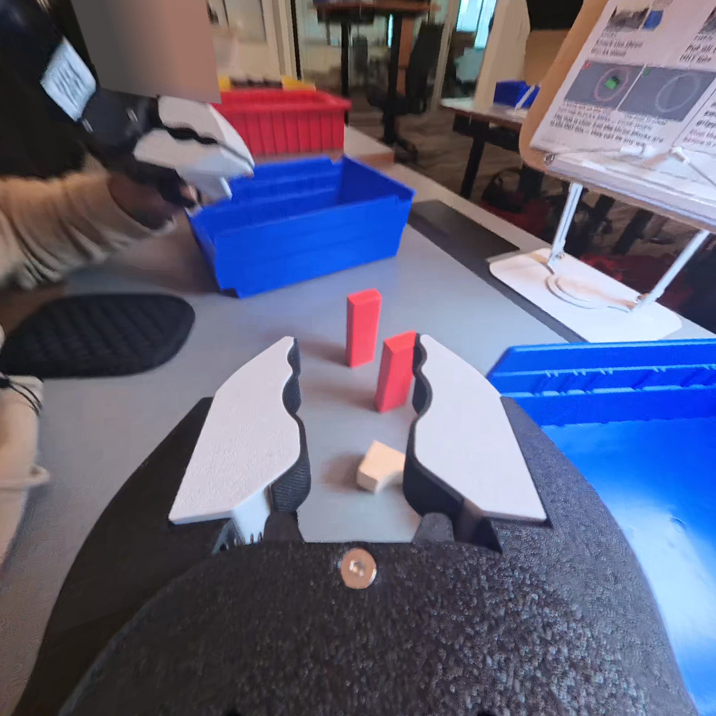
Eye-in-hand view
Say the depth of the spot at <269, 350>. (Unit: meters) 0.115
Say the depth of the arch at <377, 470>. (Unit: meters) 0.229
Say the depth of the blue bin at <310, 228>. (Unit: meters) 0.381
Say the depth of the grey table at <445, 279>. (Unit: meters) 0.464
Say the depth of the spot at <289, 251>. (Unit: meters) 0.394
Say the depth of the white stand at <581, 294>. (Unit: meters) 0.429
